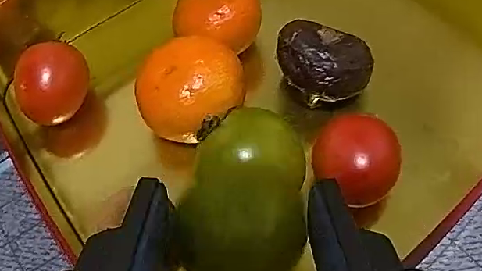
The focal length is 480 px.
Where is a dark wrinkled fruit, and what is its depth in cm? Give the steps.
Location: (326, 65)
Endpoints: (276, 52), (367, 83)
Size in the image = √((367 - 276)² + (83 - 52)²) = 96 px
Physical size ≈ 3.6 cm
Distance from the camera = focal length · physical size / size in the image = 480 · 3.6 / 96 = 18.0 cm
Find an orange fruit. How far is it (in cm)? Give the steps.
Location: (187, 86)
Endpoints: (144, 122), (230, 49)
Size in the image = √((230 - 144)² + (122 - 49)²) = 113 px
Physical size ≈ 4.0 cm
Distance from the camera = focal length · physical size / size in the image = 480 · 4.0 / 113 = 17.0 cm
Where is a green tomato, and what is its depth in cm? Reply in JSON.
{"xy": [252, 139], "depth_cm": 13.8}
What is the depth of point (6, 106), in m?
0.20
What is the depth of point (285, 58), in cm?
17.8
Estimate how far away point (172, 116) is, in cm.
16.5
